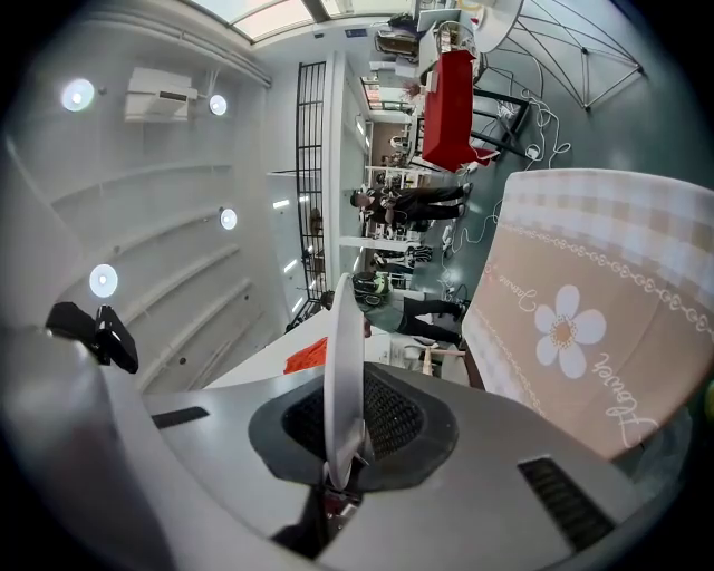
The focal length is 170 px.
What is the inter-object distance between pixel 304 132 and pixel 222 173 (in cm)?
287.3

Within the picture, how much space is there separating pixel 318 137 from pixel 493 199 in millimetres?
4587

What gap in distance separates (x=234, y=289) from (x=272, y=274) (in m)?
1.562

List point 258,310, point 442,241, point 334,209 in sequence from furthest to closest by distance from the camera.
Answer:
point 258,310 > point 334,209 > point 442,241

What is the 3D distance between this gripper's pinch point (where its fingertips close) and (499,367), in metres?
0.530

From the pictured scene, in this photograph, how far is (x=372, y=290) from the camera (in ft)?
5.412

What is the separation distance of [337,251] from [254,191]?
3.481 meters

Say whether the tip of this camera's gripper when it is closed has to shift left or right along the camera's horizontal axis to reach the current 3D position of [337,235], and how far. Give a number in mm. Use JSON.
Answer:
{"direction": "left", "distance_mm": 617}

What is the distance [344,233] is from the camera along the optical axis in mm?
5144

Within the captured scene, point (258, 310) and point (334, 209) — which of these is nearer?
point (334, 209)

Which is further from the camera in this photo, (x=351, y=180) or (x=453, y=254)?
(x=351, y=180)

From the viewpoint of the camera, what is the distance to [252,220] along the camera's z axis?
5.181 m

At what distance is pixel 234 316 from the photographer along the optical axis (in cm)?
553.7

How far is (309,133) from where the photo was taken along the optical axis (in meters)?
3.566

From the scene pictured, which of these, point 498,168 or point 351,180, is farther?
point 351,180

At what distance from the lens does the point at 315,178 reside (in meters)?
4.266

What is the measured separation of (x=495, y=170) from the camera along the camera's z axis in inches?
47.19

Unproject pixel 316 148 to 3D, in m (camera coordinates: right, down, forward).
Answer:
(-1.152, -3.545, 3.811)

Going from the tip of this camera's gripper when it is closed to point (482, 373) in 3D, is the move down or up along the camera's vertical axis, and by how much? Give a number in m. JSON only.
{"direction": "down", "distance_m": 0.253}

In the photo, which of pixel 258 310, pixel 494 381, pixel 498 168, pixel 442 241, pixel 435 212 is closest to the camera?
pixel 494 381

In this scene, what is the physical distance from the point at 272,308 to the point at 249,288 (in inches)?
58.23

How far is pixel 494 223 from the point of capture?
4.237ft

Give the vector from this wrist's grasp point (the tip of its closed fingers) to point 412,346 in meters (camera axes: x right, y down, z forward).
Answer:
(0.792, 0.923, 2.234)

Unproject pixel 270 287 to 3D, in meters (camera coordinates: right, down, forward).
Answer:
(-3.712, 0.290, 6.613)

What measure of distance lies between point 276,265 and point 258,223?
172.1 centimetres

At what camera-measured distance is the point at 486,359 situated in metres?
0.440

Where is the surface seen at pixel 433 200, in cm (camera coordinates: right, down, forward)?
(98.0, -105.7, 200.3)
